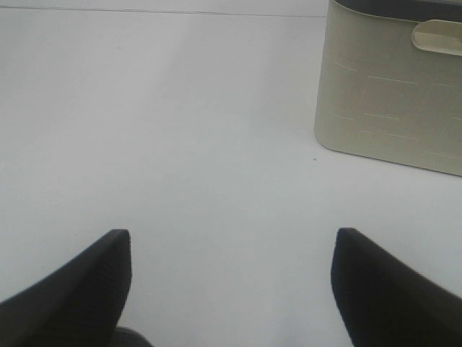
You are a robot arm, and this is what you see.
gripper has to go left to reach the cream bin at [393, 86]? nope
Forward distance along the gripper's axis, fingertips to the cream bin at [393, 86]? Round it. 0.25 m
